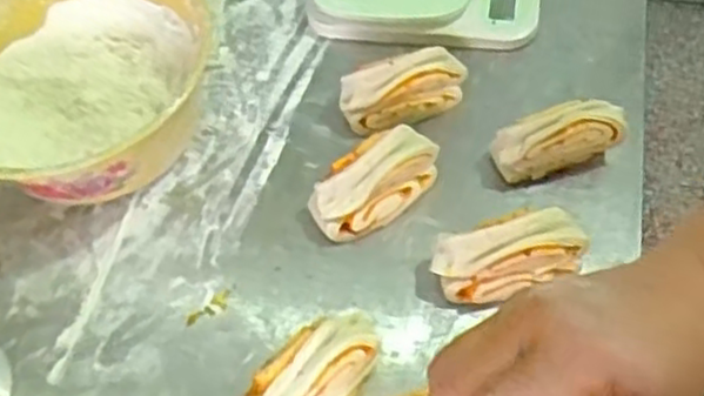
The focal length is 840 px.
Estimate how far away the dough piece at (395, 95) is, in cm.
65.0
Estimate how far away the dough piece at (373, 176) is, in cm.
60.3
